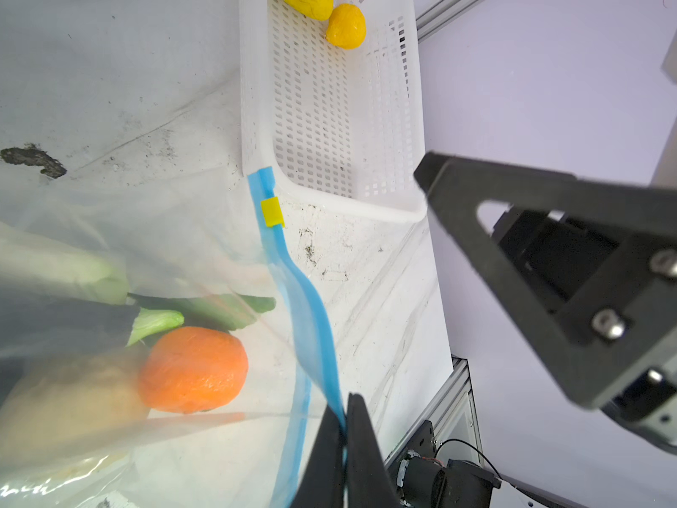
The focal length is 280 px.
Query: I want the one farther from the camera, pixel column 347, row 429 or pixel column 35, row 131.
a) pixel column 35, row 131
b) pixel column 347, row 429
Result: a
